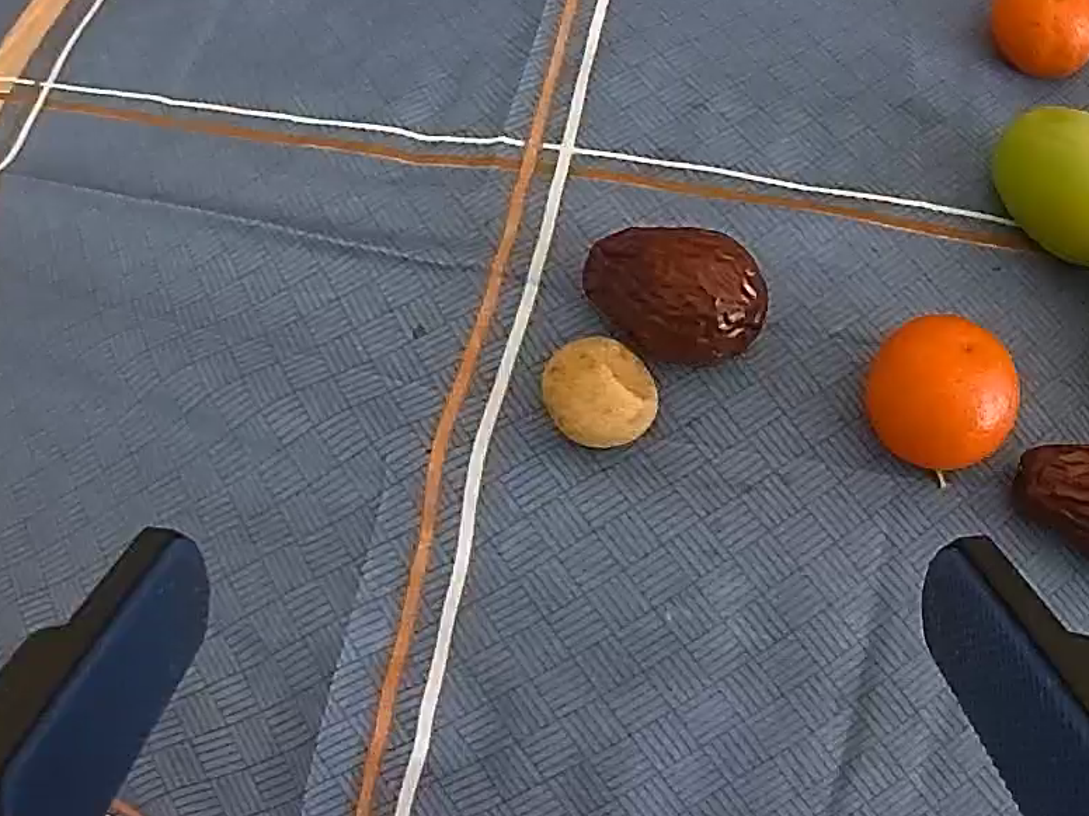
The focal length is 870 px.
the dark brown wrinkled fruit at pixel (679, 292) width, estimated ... 4.3 cm
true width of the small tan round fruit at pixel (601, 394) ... 2.5 cm
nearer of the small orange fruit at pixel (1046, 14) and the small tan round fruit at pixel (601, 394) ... the small tan round fruit
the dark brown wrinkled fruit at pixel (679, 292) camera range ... 19.4 cm
